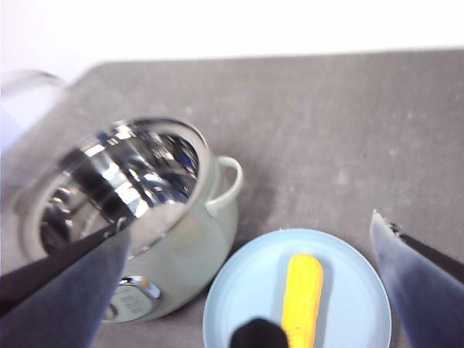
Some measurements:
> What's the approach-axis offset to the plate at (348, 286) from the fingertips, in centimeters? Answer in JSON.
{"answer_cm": 20.0}
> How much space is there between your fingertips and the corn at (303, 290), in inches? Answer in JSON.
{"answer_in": 10.4}
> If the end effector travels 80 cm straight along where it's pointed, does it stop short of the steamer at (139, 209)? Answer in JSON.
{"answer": false}
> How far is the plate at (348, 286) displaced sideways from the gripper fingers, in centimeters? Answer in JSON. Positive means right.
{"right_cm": 10.7}
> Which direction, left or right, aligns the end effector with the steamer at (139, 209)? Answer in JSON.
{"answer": "left"}
